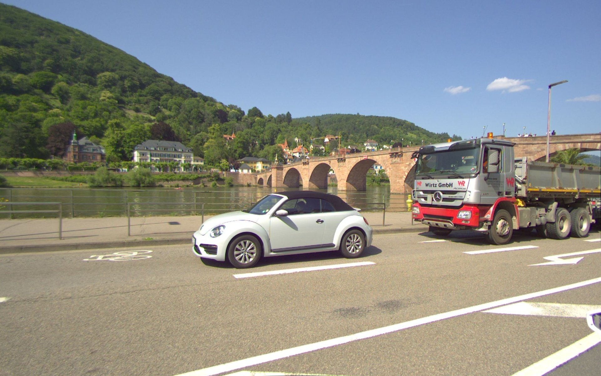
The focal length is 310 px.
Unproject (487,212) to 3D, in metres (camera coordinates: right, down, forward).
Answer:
(5.42, 0.63, 9.05)

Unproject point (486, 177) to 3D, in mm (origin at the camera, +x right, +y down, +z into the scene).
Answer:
(5372, -362, 9023)

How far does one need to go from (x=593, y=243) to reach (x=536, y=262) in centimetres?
447

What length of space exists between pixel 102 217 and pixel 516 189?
47.2 ft

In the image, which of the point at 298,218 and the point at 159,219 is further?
the point at 159,219

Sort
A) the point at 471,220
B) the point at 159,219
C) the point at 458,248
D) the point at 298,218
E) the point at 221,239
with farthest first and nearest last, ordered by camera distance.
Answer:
the point at 159,219 → the point at 471,220 → the point at 458,248 → the point at 298,218 → the point at 221,239

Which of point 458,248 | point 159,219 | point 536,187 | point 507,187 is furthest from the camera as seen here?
point 159,219

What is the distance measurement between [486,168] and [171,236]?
29.6 feet

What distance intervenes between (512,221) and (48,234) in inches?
529

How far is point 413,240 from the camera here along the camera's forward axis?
929cm

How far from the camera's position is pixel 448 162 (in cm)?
1108

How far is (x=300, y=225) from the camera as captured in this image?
648 cm

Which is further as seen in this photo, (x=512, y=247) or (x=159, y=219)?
(x=159, y=219)

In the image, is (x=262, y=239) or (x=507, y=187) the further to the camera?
(x=507, y=187)

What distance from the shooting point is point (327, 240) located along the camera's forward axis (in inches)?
270

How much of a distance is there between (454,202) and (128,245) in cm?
911

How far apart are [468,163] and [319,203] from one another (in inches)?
189

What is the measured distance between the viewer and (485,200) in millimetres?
8912

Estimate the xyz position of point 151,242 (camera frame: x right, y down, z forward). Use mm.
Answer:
(-3961, 1309, 8065)

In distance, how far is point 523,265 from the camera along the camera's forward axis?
6361 mm

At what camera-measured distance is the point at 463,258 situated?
6.99 meters

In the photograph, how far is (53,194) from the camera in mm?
11389

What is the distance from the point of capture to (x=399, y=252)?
7.69 metres
